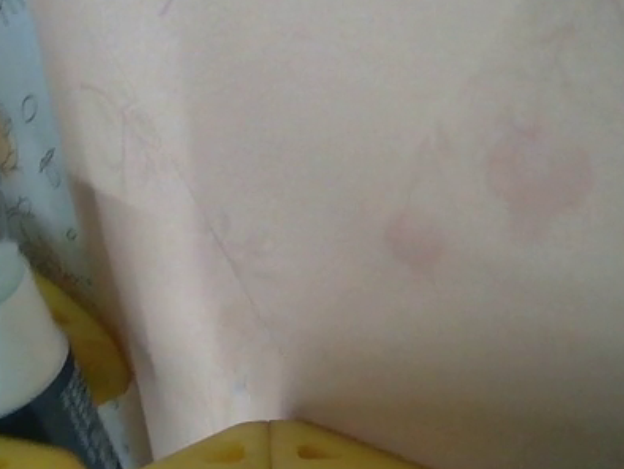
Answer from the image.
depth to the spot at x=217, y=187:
3.4in
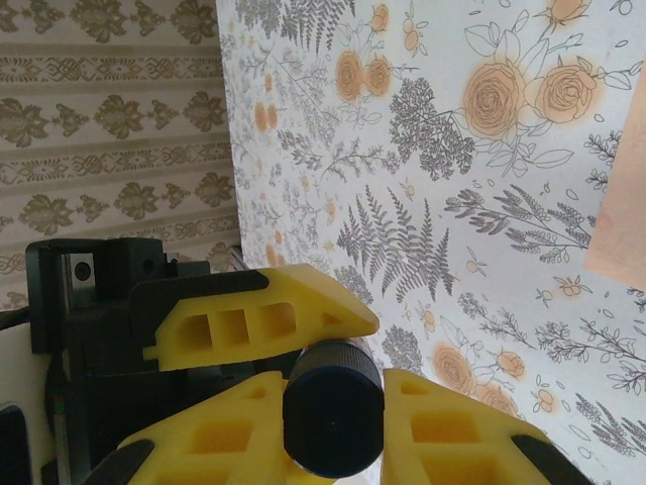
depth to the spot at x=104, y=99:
24.0in
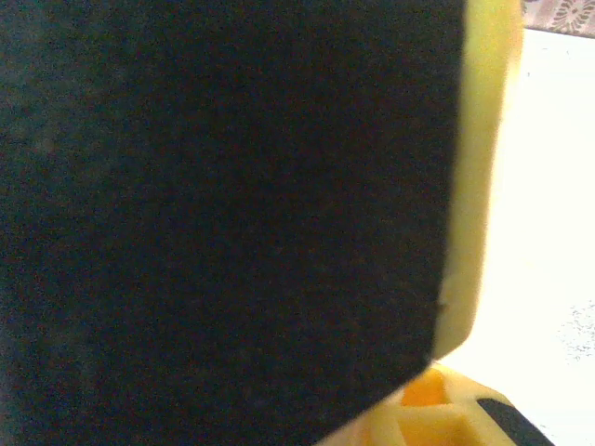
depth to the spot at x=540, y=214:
12.4in
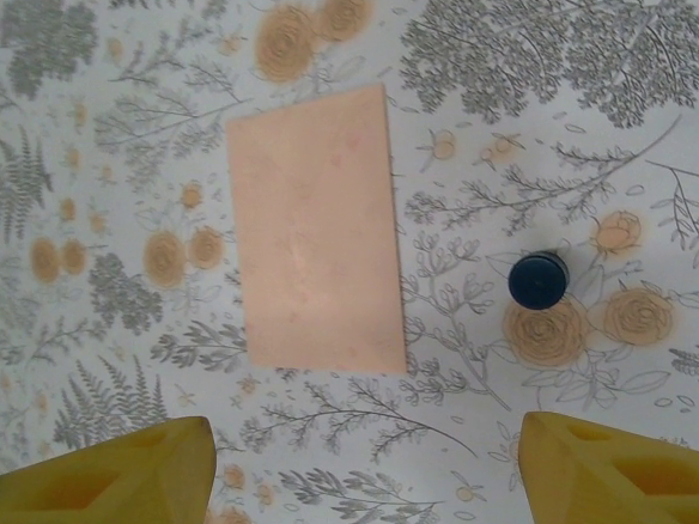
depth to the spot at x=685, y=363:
7.9in
